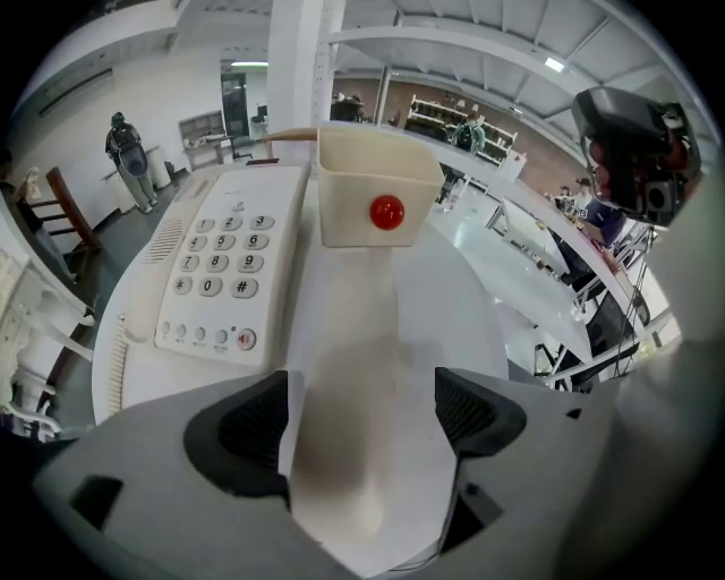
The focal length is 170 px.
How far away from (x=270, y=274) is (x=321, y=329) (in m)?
0.060

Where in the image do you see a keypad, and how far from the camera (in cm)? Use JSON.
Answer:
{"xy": [222, 276], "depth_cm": 10.0}

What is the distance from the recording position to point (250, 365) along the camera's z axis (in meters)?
0.088

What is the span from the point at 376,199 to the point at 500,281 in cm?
83.1

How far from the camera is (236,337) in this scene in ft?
0.298

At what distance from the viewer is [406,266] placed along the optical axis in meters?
0.191

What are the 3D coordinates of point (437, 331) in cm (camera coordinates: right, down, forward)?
(7.2, 4.3, 15.2)

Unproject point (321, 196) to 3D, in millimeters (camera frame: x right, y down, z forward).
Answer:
(-36, -78, 135)

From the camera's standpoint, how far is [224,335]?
89 millimetres

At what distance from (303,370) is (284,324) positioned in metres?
0.041

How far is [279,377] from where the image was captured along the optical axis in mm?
70

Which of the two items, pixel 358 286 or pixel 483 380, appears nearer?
pixel 483 380

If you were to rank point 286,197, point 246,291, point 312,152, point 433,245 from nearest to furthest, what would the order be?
point 246,291, point 286,197, point 433,245, point 312,152

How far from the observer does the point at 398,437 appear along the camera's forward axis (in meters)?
0.097

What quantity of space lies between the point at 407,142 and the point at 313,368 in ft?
0.759

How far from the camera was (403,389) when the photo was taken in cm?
11.9

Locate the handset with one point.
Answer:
(163,246)

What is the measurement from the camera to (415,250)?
0.684 ft

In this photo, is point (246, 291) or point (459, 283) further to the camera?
point (459, 283)
